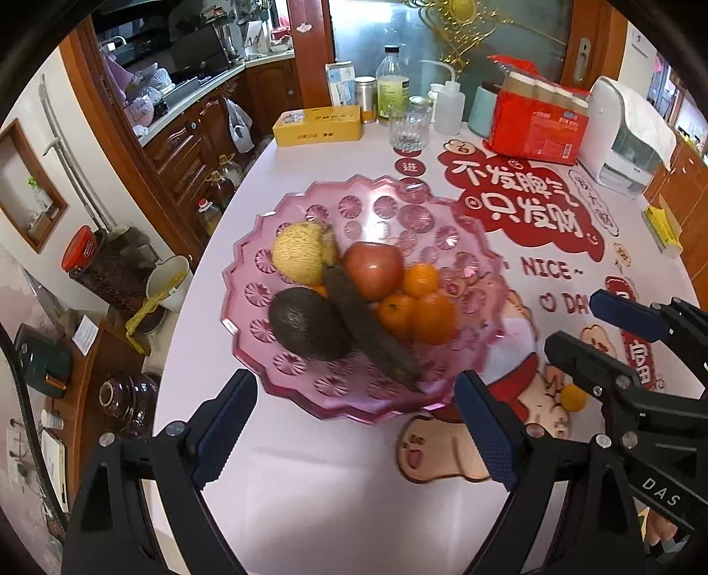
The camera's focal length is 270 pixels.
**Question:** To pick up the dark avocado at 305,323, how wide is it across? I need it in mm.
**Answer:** 55mm

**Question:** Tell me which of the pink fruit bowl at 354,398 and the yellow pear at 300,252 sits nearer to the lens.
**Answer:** The pink fruit bowl

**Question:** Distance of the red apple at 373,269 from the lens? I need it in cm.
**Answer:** 25.9cm

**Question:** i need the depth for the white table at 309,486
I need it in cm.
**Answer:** 21.3cm

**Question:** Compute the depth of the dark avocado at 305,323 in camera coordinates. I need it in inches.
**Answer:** 8.6in

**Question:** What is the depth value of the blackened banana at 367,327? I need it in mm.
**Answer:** 239mm

